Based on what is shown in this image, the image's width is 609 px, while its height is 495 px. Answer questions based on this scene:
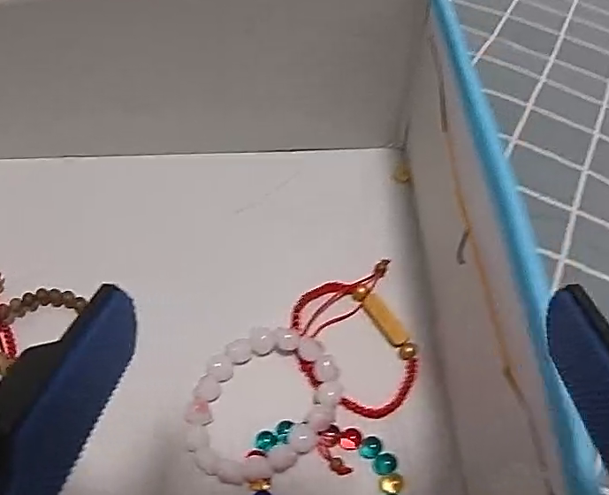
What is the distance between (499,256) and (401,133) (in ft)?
0.53

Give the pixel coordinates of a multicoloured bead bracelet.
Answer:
[332, 490]

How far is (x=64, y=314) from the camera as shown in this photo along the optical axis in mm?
270

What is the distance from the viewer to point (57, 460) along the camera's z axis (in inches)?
2.96

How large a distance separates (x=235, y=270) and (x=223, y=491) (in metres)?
0.11

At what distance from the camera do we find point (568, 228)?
28.6 centimetres

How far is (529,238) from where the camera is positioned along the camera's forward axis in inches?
6.03

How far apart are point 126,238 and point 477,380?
0.20m

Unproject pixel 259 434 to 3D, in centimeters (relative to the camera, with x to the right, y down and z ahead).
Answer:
(-2.1, 8.5, 23.6)

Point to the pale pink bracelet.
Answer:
[257, 402]

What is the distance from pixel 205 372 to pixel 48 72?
0.579 feet

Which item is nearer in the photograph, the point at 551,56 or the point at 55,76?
the point at 55,76

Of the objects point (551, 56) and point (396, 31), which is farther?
point (551, 56)

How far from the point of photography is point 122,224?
29.7 cm

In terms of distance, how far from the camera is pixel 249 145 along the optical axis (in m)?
0.32

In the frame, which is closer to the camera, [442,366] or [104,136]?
[442,366]

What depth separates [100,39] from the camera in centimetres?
24.6

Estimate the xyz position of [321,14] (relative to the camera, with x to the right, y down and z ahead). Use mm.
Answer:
(7, -108, 239)

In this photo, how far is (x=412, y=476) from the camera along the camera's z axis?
0.23m
